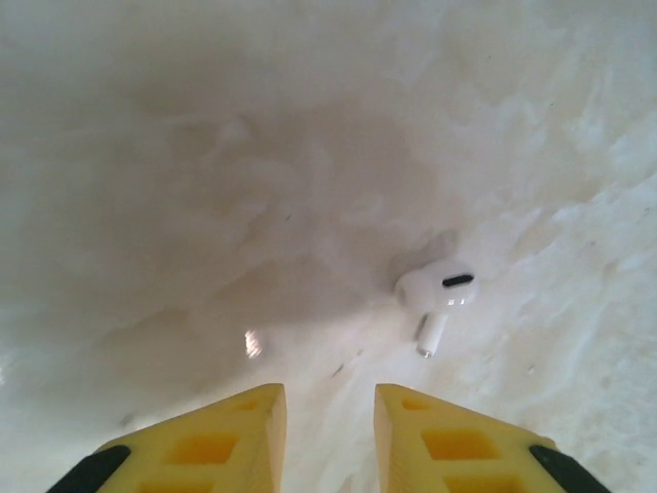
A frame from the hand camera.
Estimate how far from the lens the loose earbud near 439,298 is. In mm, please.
127 millimetres
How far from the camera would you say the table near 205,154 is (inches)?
3.2 inches
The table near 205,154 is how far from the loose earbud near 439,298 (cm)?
8.3 centimetres
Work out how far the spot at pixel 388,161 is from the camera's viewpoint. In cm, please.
10.3 centimetres
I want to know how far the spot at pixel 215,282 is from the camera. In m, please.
0.091 metres
